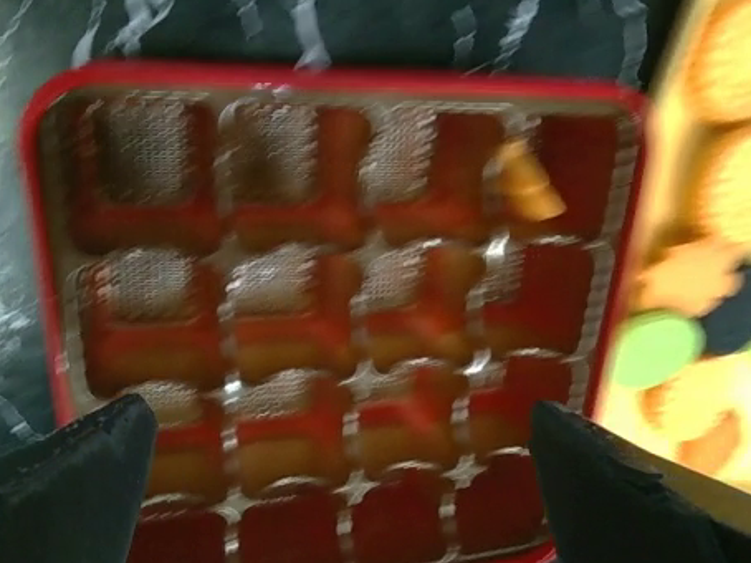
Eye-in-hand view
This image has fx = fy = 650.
Is the orange flower-shaped cookie at (693, 275) beyond a 0.08 metres straight-line reach from the fingertips of the gripper? -> yes
Is the black cookie at (731, 325) located left of the jaws in this frame? -> no
